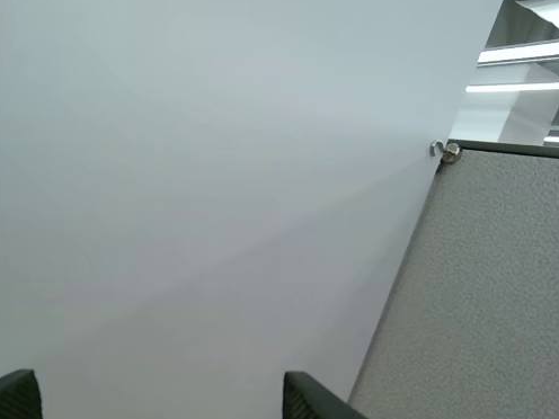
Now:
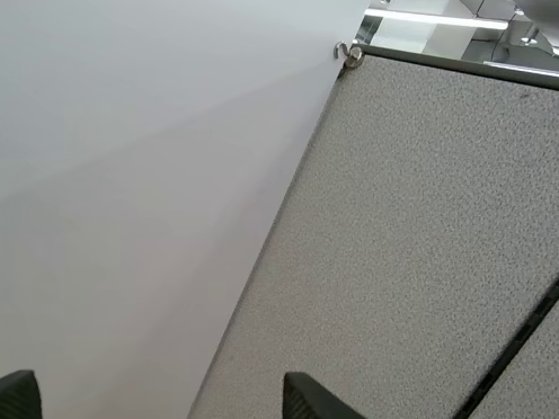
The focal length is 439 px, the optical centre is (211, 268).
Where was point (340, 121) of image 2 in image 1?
[444, 214]
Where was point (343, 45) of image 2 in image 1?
[439, 143]
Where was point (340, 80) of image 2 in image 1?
[439, 175]
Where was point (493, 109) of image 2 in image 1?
out of view
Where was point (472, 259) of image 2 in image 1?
out of view
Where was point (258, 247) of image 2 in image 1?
[365, 344]
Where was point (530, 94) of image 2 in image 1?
out of view
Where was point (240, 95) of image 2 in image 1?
[339, 200]
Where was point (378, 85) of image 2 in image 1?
[482, 177]
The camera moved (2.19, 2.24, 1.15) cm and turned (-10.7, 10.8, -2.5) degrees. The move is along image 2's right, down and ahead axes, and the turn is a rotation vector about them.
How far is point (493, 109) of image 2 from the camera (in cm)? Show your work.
Match in image 1: out of view, so can't triangulate
Depth by eye: about 34.6 cm
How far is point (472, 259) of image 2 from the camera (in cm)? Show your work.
Match in image 1: out of view, so can't triangulate
Depth by eye: about 35.4 cm
